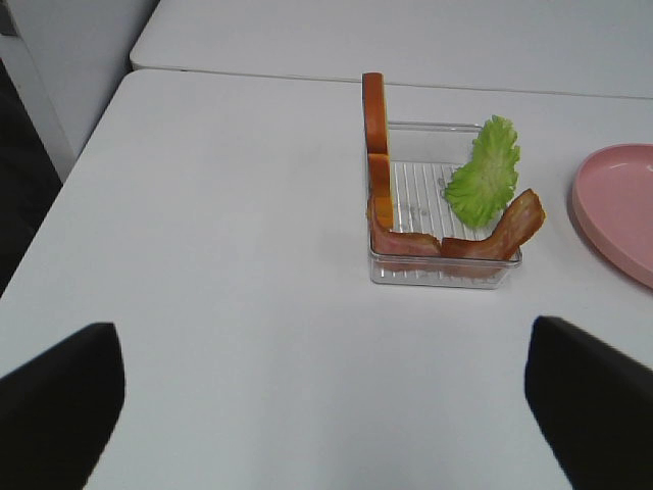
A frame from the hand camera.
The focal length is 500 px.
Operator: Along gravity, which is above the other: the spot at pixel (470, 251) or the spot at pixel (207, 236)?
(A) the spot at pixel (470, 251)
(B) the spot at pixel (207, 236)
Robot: A
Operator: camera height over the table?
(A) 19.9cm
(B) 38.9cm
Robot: B
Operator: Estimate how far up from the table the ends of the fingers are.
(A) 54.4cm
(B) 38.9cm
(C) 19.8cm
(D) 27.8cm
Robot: D
